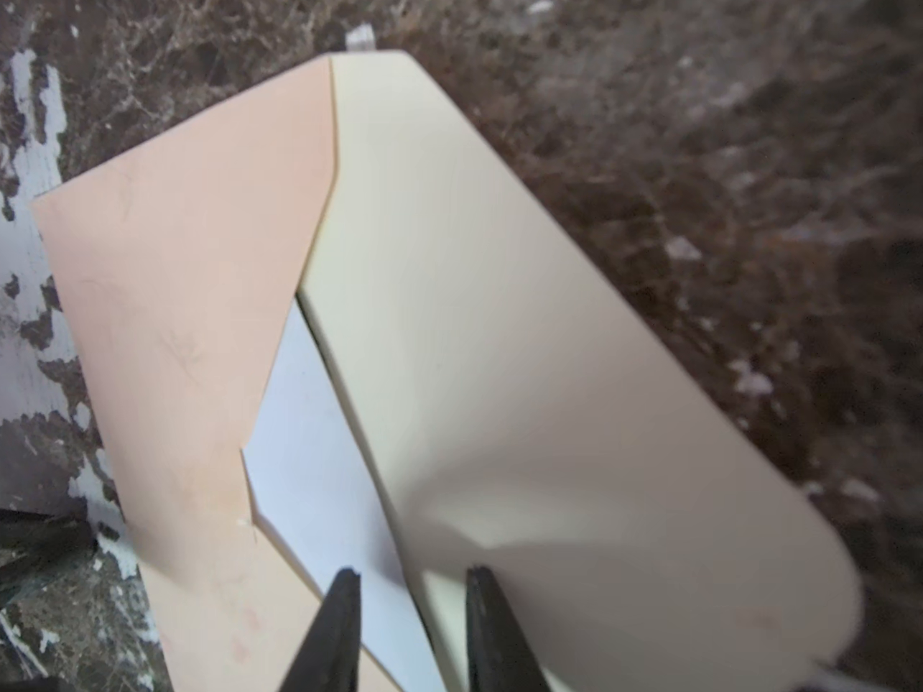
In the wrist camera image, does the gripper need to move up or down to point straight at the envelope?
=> up
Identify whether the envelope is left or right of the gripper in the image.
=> right
